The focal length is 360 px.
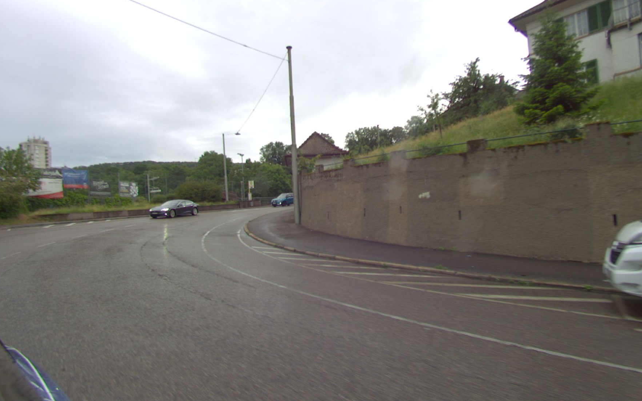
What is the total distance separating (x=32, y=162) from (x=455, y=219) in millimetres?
38040

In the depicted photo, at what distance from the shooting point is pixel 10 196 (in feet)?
79.8

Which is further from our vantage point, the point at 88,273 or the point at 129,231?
the point at 129,231

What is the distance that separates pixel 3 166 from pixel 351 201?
34435 mm

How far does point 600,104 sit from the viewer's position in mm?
14142

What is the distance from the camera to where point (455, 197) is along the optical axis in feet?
37.3

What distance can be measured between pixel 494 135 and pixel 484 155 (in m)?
5.27

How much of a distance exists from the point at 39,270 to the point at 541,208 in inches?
529

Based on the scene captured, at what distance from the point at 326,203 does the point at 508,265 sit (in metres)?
9.45

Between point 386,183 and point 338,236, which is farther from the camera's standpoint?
point 338,236

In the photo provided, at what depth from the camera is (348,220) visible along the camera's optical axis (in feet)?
50.8

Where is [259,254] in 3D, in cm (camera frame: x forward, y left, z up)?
(1334, 227, -194)

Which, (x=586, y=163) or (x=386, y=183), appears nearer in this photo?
(x=586, y=163)

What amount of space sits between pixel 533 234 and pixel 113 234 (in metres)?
21.7

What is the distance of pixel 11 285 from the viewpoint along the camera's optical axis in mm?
7766

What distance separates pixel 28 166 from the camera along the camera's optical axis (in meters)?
32.9

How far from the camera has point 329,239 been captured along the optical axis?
16.7 m

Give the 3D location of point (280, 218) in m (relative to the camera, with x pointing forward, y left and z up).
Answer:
(30.87, 3.39, -1.51)

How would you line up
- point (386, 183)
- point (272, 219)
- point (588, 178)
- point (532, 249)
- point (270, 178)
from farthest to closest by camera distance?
point (270, 178) → point (272, 219) → point (386, 183) → point (532, 249) → point (588, 178)

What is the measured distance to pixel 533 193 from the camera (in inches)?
386

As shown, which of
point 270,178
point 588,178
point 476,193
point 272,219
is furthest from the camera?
point 270,178

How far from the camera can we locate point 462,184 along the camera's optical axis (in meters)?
11.2

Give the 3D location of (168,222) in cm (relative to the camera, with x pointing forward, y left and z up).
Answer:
(3015, 1260, -175)
